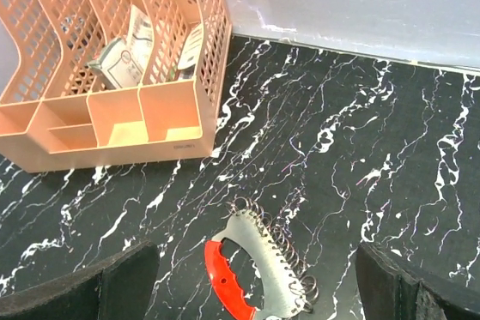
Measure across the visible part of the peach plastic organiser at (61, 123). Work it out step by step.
True size ≈ 33.6 cm
Edge pixels: (7, 86), (221, 86)
Size in pixels = 221 - 7 = 214 px
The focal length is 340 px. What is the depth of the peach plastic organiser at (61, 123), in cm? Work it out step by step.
Distance from the camera = focal length × true size / size in pixels = 340 × 33.6 / 214 = 53.4 cm
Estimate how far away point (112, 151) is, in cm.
49.3
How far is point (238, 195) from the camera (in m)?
0.46
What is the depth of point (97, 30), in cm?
62.4
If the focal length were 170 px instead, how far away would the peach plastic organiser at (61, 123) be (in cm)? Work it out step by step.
Distance from the camera = focal length × true size / size in pixels = 170 × 33.6 / 214 = 26.7 cm
